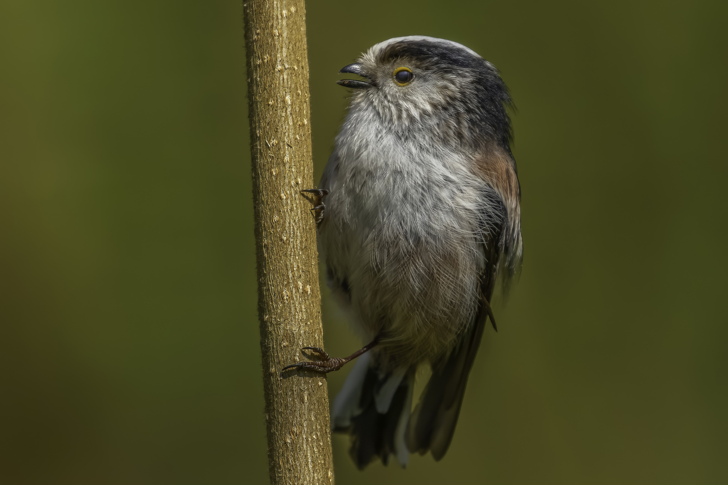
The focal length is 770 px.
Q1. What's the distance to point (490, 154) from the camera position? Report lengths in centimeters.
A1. approx. 16.8cm

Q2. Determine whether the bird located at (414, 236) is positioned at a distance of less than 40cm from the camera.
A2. yes

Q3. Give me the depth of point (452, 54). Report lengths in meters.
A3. approx. 0.166m

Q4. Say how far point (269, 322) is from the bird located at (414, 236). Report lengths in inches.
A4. approx. 1.6in

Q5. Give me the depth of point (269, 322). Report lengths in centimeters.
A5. approx. 12.9cm

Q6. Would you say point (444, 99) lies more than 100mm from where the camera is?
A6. yes

